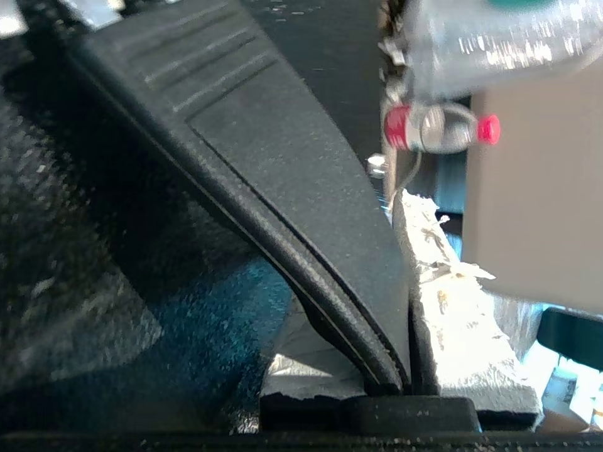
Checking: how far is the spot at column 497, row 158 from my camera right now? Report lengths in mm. Maybe 585 mm.
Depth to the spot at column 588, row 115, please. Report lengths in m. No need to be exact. Close to 0.49 m.
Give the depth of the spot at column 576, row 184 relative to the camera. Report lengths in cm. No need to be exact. Looks like 52 cm.
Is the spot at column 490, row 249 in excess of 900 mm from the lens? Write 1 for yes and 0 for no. 0
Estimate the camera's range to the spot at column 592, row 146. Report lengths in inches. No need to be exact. I'd say 20 in.
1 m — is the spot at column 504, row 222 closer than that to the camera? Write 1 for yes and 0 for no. 1
